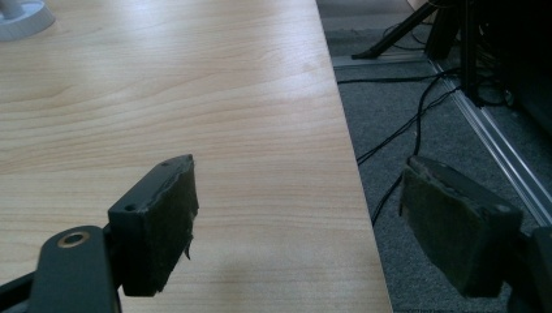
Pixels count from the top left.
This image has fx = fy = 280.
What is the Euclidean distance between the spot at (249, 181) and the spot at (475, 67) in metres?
1.304 m
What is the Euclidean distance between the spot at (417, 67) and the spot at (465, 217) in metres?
1.443 m
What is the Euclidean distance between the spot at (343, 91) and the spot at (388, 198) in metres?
0.531 m
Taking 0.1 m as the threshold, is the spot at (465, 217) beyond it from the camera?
no
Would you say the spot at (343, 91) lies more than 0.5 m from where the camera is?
yes
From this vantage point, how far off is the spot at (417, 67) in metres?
1.299 m
